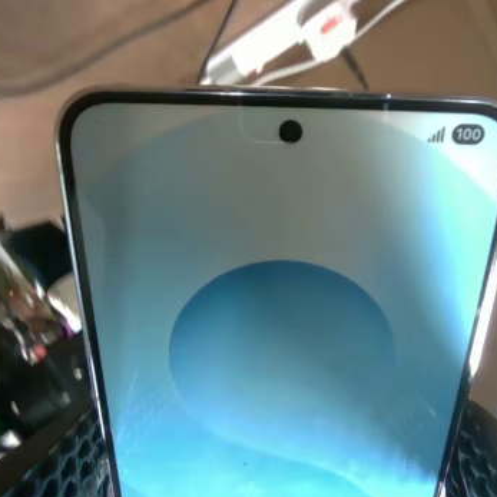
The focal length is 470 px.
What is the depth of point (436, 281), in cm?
7.5
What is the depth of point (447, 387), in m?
0.08
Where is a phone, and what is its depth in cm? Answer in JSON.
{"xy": [288, 215], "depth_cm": 7.1}
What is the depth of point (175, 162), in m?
0.07
